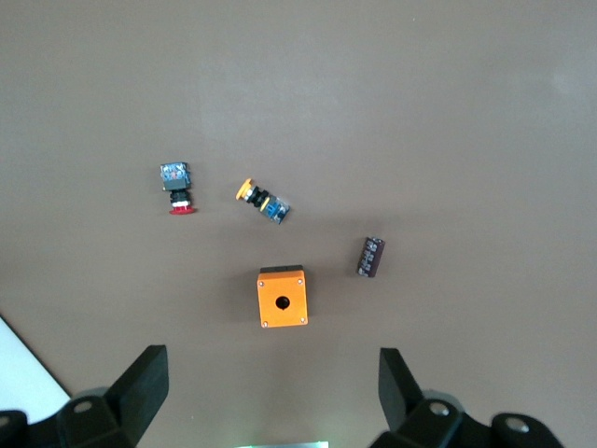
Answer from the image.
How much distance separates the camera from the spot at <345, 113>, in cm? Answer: 55.8 cm.
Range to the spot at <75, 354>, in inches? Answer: 24.6 in.
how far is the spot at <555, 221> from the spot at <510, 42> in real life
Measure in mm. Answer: 301 mm.
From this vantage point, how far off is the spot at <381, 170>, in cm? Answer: 57.8 cm.
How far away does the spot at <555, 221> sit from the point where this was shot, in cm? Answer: 60.6 cm.
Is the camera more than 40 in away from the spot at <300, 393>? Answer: No.
